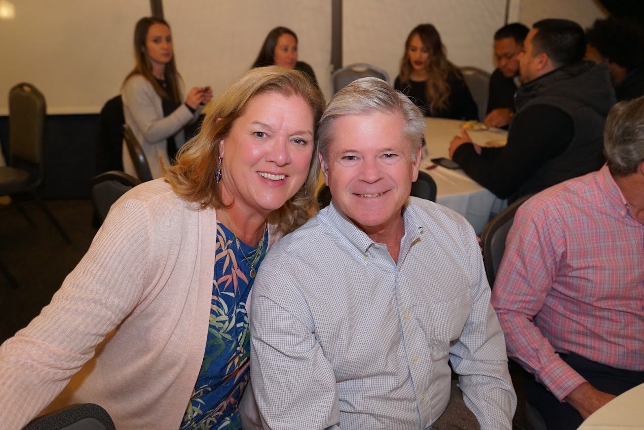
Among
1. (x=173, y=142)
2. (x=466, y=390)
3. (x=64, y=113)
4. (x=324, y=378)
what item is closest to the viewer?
(x=324, y=378)

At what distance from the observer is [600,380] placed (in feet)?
5.61

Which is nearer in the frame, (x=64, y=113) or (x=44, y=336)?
(x=44, y=336)

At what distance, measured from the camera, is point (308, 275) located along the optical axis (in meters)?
1.33

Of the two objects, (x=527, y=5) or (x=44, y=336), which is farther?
(x=527, y=5)

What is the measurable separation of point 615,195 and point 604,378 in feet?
1.94

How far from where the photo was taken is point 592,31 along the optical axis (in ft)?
12.2

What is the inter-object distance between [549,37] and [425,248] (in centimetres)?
188

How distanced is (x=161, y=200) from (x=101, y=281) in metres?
0.26

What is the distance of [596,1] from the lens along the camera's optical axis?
5730 mm

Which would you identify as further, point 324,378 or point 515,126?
point 515,126

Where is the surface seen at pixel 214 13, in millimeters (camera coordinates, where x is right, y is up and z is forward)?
(-1108, 2082, 5492)

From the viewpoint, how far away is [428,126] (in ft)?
14.0

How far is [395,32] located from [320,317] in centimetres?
517

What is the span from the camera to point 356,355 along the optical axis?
1.33 meters

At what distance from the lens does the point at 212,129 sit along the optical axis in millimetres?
1483

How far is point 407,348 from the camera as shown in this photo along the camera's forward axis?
140cm

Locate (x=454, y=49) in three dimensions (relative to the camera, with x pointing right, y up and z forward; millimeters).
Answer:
(1488, 1862, 5977)

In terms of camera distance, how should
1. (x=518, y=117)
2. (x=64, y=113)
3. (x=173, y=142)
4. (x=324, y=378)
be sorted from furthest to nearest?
1. (x=64, y=113)
2. (x=173, y=142)
3. (x=518, y=117)
4. (x=324, y=378)

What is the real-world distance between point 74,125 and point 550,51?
15.2 feet

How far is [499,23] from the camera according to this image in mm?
6004

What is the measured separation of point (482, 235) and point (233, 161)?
0.89 meters

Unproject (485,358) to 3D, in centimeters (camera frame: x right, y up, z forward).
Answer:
(47, -42, 154)
